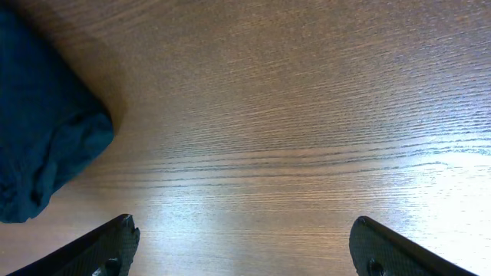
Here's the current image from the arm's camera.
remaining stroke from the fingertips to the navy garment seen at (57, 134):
16 centimetres.
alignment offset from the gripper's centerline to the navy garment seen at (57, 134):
Left: 19 centimetres, down: 3 centimetres.
